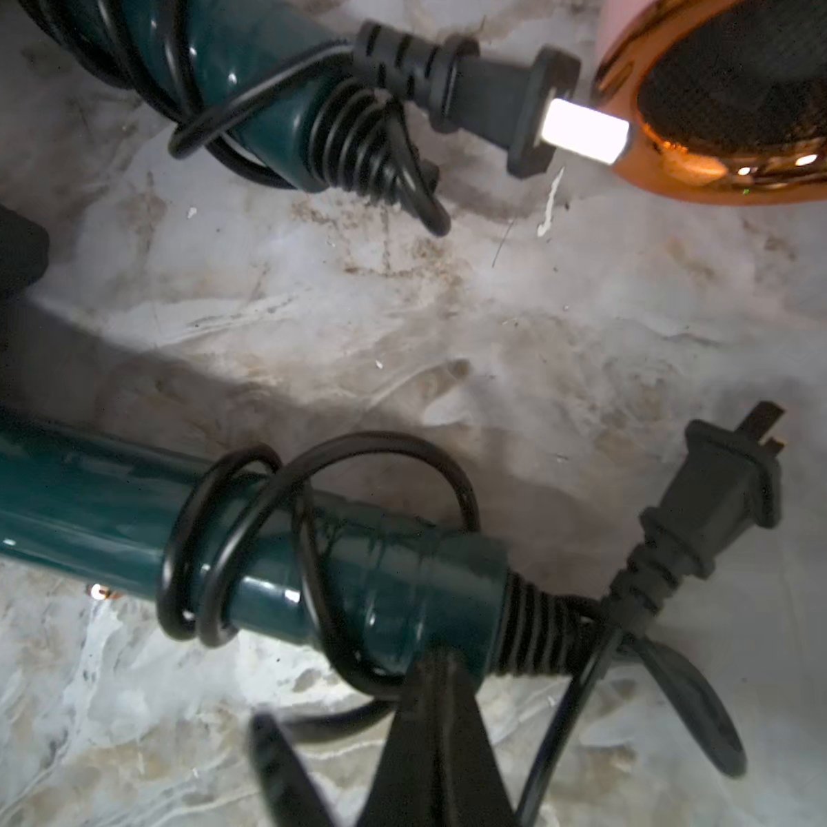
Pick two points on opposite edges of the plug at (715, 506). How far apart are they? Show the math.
Real size ≈ 5.4 cm
Opposite edges: (668, 596), (770, 402)
Size in pixels = sqrt((770 - 668)^2 + (596 - 402)^2) = 219 px
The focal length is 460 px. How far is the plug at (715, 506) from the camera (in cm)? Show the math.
Depth = focal length * real size / size in pixels = 460 * 5.4 / 219 = 11.3 cm
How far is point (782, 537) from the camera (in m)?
0.121
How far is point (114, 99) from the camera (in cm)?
15.1
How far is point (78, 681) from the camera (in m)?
0.152
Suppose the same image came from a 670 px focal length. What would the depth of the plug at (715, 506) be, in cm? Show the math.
Depth = focal length * real size / size in pixels = 670 * 5.4 / 219 = 16.5 cm
